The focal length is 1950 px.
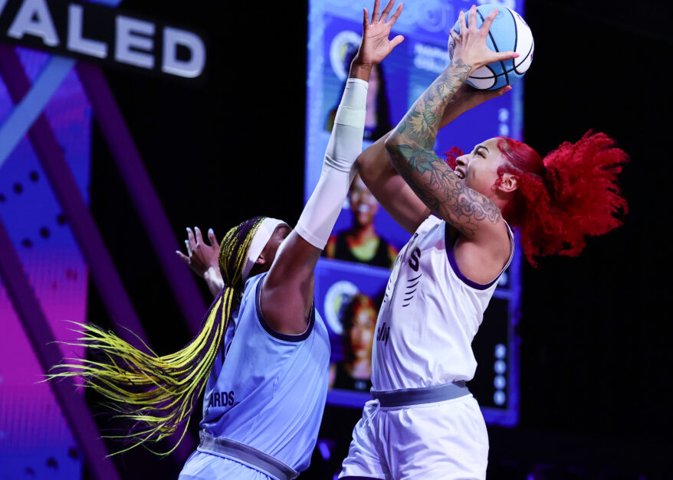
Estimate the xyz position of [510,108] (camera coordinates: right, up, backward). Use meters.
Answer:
(1.31, 0.99, -14.63)

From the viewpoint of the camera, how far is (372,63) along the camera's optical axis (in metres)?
5.76

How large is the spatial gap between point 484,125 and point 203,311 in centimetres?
284

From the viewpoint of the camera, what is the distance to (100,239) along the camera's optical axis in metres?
12.4

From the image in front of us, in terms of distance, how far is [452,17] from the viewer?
14.6 meters

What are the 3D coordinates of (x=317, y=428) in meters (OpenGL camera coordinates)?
(-0.06, -0.59, -6.05)

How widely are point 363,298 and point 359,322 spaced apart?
0.61 feet

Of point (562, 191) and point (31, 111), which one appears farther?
point (31, 111)

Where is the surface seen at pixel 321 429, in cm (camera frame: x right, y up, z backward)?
(-9, -118, -1210)

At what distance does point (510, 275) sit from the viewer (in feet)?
46.9

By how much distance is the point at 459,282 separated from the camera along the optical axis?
5.73 m

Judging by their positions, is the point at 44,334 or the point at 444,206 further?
the point at 44,334

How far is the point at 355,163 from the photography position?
6.49 meters

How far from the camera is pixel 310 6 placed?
13162 mm

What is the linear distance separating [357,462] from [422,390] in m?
0.34

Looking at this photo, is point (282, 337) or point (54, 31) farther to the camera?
point (54, 31)

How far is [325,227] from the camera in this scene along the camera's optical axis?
5.41 m

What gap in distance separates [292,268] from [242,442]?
1.83 ft

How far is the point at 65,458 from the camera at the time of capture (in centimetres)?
1180

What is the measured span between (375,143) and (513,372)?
7.87 m

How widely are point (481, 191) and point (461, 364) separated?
73 centimetres
